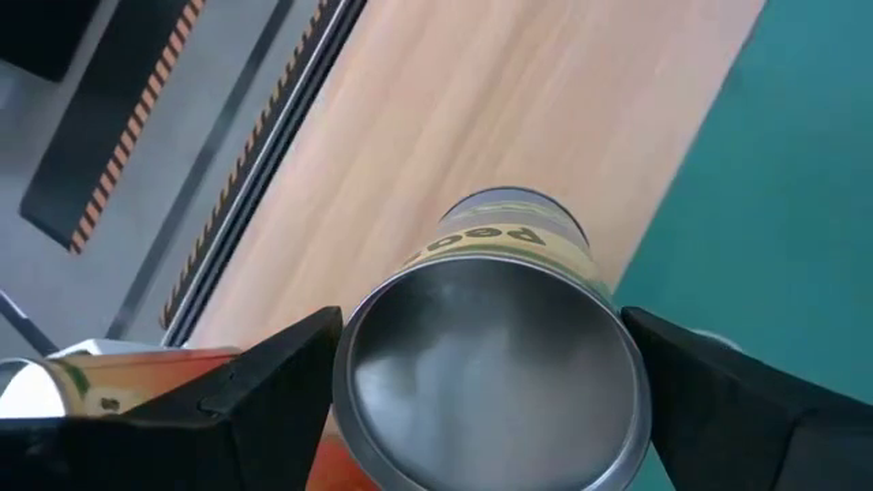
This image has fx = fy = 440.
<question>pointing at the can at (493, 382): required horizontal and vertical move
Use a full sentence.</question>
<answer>Depth aside, aligning with the can at (493, 382) needs a move of 2 mm right and 9 mm down.</answer>
